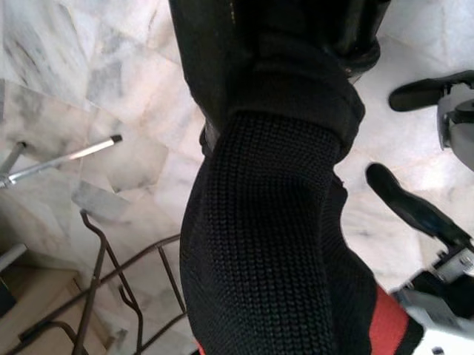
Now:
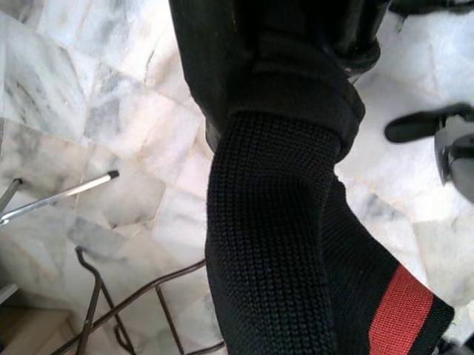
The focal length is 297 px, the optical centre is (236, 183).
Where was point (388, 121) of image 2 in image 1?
[392, 89]
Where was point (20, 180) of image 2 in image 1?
[23, 143]
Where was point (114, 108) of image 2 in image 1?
[116, 70]
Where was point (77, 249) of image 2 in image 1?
[82, 212]
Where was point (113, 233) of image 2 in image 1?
[117, 197]
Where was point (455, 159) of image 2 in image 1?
[455, 124]
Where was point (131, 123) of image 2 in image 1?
[133, 87]
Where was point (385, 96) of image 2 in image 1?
[391, 62]
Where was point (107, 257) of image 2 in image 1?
[111, 220]
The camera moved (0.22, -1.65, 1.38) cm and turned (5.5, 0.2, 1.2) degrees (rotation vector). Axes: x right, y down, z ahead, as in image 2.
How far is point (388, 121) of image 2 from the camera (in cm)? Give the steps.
Same point in image 1: (392, 89)
Lens distortion: small
Corrected for the turn = (392, 89) rotated by (-5.5, -0.2, -1.2) degrees = (385, 117)
Disparity in y = 117 − 121 = -4 px, too small to triangulate
Estimated depth ≈ 72.1 cm
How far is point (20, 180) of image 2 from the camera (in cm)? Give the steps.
Same point in image 1: (23, 143)
Lens distortion: small
Corrected for the turn = (23, 143) rotated by (-5.5, -0.2, -1.2) degrees = (23, 176)
Disparity in y = 176 − 180 = -4 px, too small to triangulate
Estimated depth ≈ 108.7 cm
